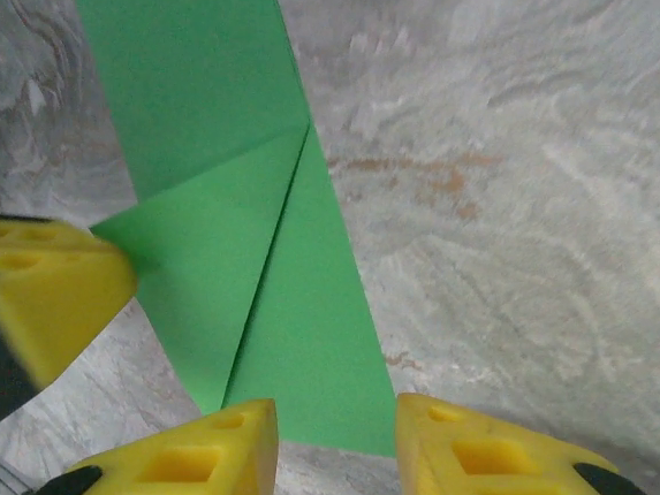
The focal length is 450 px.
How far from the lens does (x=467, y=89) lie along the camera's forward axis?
0.091 metres

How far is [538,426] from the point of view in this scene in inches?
3.81

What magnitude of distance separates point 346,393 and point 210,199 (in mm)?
75

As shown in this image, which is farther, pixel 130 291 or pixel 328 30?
pixel 130 291

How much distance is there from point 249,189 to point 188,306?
0.183 ft

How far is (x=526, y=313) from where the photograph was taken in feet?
0.306

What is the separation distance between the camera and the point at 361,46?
10.5cm

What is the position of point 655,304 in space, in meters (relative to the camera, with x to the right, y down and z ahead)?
(0.057, 0.010, 0.078)

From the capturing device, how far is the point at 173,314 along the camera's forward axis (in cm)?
17.3

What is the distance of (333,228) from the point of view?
0.123m

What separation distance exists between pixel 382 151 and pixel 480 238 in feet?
0.101

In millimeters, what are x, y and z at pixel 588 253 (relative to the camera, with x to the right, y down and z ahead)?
(48, 1, 83)

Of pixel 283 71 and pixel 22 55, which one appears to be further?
pixel 22 55

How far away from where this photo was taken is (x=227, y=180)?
143 millimetres

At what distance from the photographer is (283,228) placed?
135mm

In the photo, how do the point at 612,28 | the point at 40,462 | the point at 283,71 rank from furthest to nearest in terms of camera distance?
the point at 40,462, the point at 283,71, the point at 612,28

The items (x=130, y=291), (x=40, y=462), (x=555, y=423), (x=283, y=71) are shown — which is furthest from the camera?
(x=40, y=462)

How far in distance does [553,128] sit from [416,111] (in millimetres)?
29

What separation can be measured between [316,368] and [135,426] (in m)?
0.164

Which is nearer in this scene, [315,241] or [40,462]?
[315,241]

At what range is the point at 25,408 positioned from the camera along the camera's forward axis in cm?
42.0

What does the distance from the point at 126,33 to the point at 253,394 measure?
143 mm

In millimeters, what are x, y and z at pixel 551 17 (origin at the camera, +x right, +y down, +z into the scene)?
(39, -41, 79)
